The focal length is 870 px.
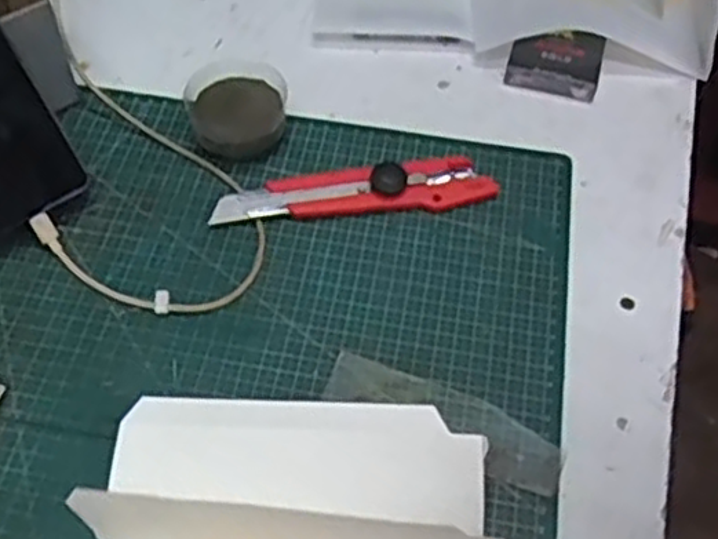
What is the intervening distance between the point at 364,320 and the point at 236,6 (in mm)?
294

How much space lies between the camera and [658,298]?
49.9 centimetres

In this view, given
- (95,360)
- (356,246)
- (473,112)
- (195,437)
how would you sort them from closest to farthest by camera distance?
1. (195,437)
2. (95,360)
3. (356,246)
4. (473,112)

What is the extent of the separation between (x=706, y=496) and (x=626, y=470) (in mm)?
800

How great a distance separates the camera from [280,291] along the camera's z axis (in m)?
0.493

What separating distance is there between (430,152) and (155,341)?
21.5 cm

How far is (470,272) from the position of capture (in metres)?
0.507

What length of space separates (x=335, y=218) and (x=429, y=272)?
6.7cm

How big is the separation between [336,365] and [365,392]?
22mm

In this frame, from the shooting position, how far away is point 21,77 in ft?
1.633

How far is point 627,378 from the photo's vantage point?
0.469 metres

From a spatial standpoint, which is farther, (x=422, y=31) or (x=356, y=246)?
(x=422, y=31)

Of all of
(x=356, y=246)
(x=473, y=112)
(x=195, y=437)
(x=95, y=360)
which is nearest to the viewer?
(x=195, y=437)

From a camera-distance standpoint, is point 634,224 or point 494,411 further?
point 634,224

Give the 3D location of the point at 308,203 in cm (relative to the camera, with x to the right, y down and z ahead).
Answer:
(-3.1, -4.0, 52.4)

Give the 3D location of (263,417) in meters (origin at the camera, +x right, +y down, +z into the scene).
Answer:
(-0.046, 0.072, 0.422)

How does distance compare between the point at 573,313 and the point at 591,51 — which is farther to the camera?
the point at 591,51

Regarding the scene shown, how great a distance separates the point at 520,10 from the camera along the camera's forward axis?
0.652m

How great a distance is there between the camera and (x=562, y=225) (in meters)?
0.529

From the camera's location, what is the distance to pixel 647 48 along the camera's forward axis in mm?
631

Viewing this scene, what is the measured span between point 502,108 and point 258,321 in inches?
9.22

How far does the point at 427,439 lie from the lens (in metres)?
0.417

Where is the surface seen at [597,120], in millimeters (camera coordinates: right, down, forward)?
(160, -100, 589)
